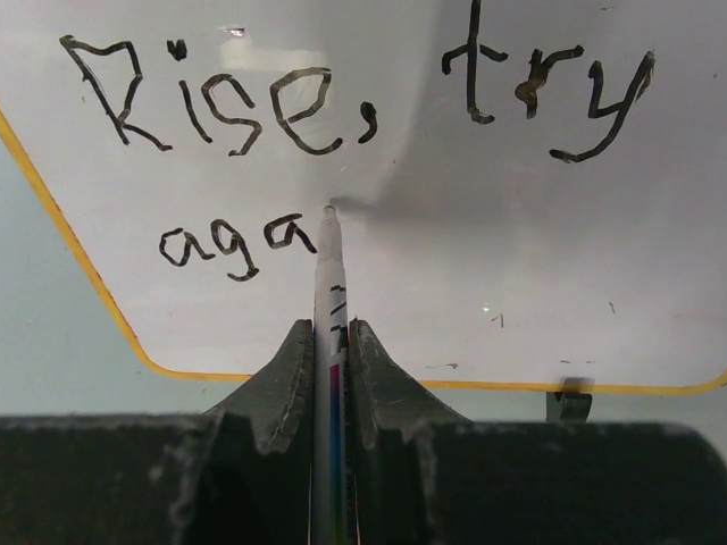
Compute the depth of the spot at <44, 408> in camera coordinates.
297 mm
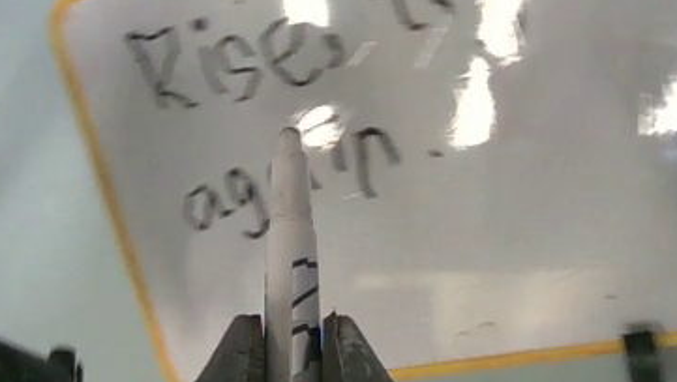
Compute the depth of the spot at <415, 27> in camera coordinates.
331 mm
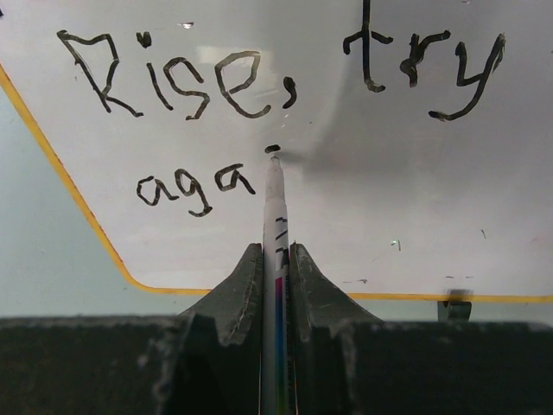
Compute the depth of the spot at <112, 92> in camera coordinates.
168 mm
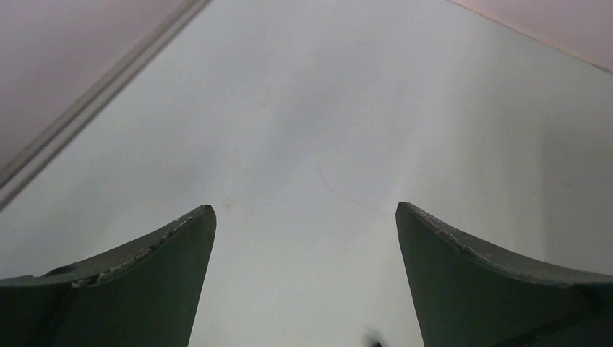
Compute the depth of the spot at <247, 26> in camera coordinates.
414 mm
